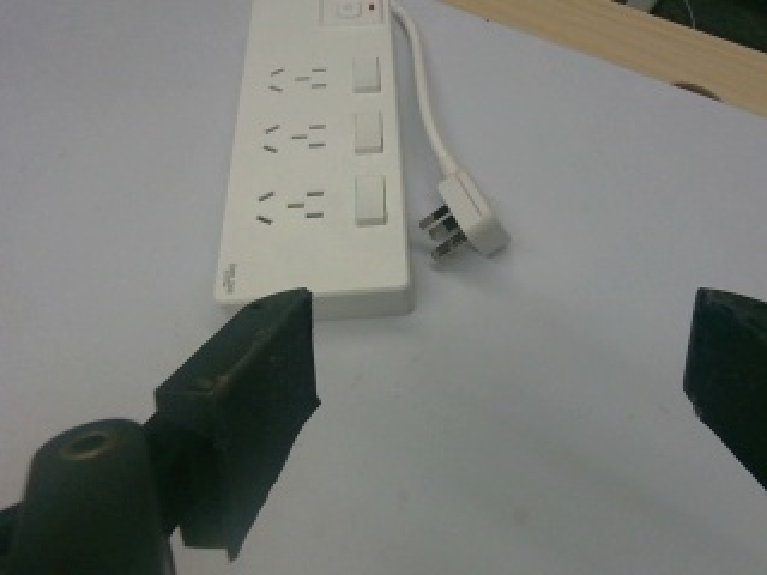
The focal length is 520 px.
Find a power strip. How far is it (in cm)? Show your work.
Pixel: (312, 235)
Edge pixels: (233, 159), (401, 159)
Span in pixels = 401 - 233 = 168 px
True span ~ 8.4 cm
Depth = focal length * true span / span in pixels = 520 * 8.4 / 168 = 26.0 cm
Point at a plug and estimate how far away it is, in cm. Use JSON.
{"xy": [461, 224], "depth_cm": 23.8}
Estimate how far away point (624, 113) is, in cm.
31.4
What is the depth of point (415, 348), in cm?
24.0
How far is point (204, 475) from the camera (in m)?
0.067
